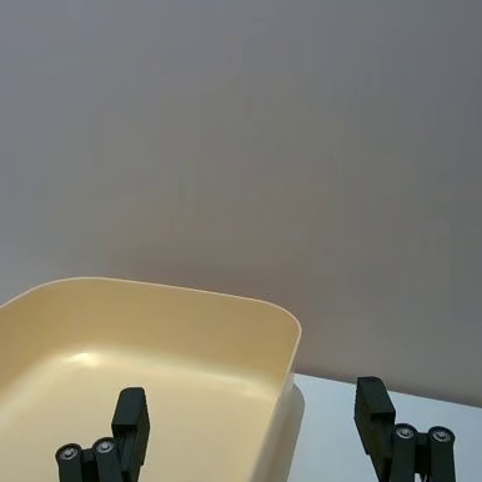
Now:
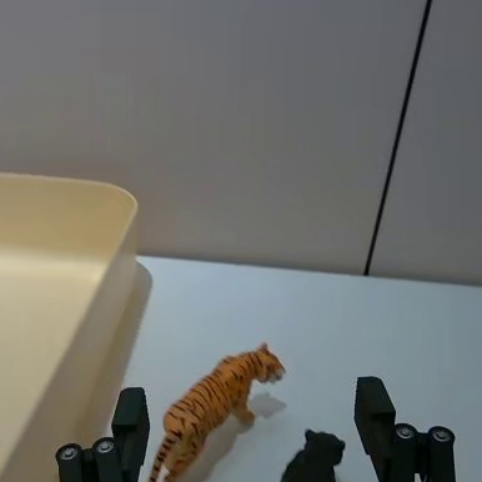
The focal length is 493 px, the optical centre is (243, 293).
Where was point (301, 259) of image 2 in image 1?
[467, 392]
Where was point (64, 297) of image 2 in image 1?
[218, 413]
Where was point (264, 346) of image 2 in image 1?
out of view
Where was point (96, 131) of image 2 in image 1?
[264, 250]
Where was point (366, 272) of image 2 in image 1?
out of view
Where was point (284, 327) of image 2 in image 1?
hidden
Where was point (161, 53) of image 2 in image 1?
[338, 181]
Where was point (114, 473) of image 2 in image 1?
on the gripper
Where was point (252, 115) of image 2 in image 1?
[426, 243]
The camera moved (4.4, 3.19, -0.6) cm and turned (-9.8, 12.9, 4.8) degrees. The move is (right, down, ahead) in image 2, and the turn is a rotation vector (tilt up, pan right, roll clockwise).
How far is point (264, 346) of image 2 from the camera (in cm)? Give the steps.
Match in image 1: out of view, so can't triangulate
Depth ≈ 30.8 cm
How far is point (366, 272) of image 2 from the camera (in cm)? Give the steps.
Match in image 1: out of view, so can't triangulate
Depth ≈ 50.0 cm
